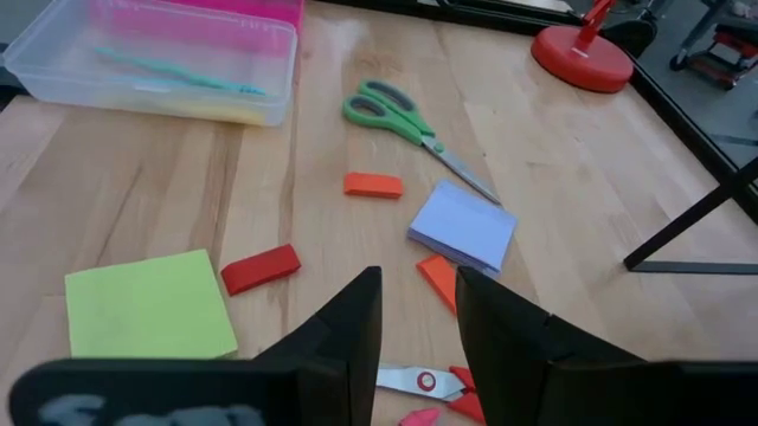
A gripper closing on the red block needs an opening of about 2.2 cm.
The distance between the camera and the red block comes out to 25.5 cm.
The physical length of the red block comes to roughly 5.0 cm.
